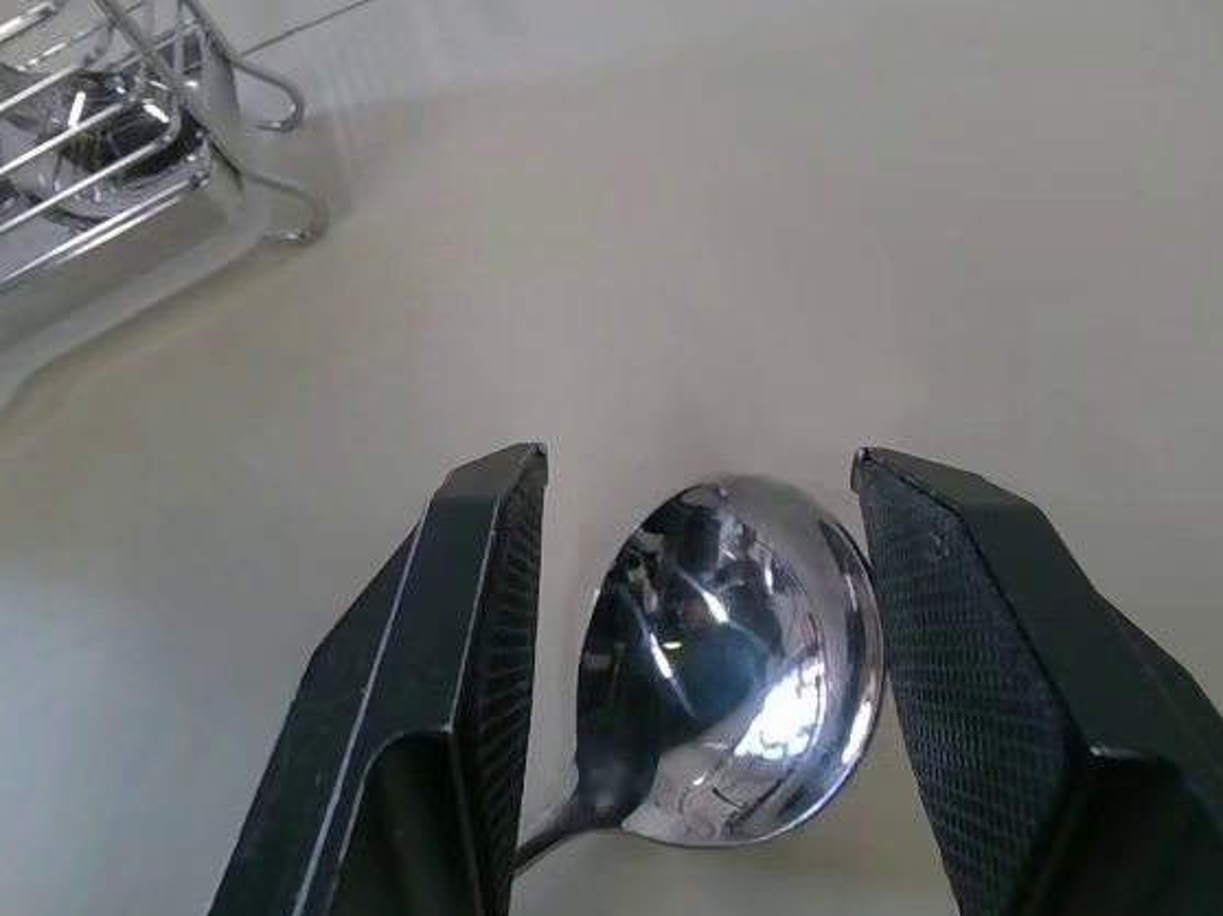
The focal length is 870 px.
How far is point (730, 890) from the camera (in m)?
0.103
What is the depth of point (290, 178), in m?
0.226
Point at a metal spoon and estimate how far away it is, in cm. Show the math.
Pixel: (733, 671)
Edges: (678, 845), (790, 487)
Apparent size = √((790 − 678)² + (845 − 487)²) = 375 px
Actual size ≈ 4.8 cm
Depth = focal length × actual size ÷ apparent size = 870 × 4.8 ÷ 375 = 11.1 cm
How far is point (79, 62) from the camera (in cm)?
18.3
